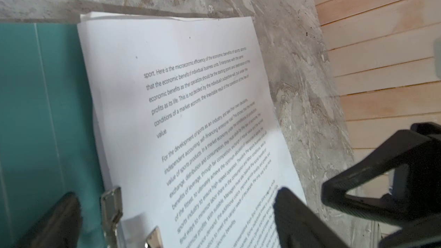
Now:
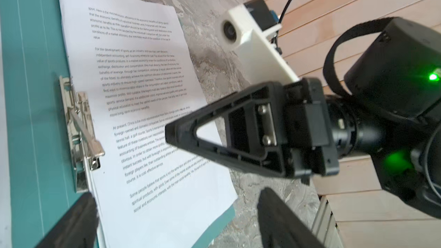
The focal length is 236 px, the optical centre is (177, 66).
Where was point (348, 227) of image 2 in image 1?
hidden
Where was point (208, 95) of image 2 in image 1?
[288, 140]
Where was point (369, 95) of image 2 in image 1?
moved
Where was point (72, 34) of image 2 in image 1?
[119, 153]
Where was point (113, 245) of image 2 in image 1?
out of view
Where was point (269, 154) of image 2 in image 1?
moved
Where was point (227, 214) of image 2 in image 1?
out of view
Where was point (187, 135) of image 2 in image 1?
moved
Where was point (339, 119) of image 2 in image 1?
out of view
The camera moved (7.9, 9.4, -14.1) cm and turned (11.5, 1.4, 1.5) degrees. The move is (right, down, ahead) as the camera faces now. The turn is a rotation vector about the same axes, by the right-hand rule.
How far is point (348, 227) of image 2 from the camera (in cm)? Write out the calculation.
Same point in image 1: hidden, so can't triangulate
Depth ≈ 66.3 cm
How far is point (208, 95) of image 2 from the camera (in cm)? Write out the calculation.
Same point in image 1: (288, 140)
Lens distortion: small, but non-square pixels can throw off triangulation
Depth ≈ 41.2 cm
